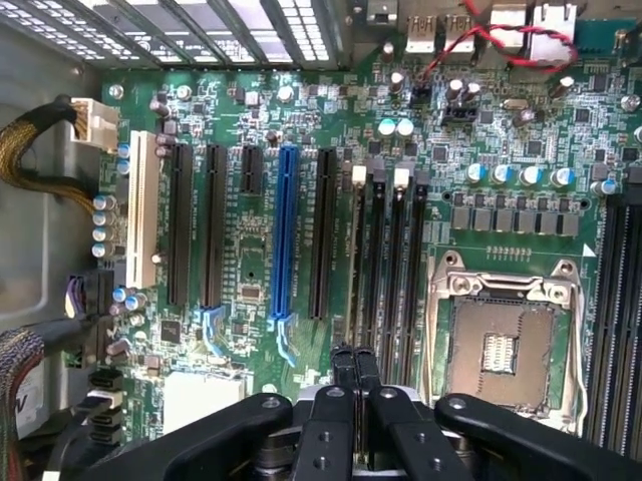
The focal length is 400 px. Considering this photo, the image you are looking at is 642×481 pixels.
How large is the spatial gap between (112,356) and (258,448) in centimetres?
16.9

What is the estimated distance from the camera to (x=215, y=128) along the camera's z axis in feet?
0.722

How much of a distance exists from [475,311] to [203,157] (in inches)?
6.67

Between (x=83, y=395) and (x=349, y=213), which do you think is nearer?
(x=349, y=213)

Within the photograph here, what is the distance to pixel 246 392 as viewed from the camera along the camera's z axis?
0.227 metres

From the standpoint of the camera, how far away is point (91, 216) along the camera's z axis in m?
0.233

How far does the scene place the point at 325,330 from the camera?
0.713 feet

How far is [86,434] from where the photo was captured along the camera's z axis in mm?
236

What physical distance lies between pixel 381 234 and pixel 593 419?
141 mm

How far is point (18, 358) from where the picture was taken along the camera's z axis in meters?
0.158

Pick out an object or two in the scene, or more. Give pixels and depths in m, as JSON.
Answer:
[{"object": "bare processor socket", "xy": [501, 346], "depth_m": 0.203}, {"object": "ram", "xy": [358, 256], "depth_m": 0.210}]

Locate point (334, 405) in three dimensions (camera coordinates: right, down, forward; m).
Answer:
(0.004, 0.041, 0.101)

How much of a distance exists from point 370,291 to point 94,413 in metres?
0.170

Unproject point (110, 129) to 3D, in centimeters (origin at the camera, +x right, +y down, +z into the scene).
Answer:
(-11.8, -6.5, 22.0)

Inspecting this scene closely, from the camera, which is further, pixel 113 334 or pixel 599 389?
pixel 113 334

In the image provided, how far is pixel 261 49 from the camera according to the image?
0.194 m

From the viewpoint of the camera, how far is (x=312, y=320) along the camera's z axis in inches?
8.55

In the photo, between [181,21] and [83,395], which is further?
[83,395]
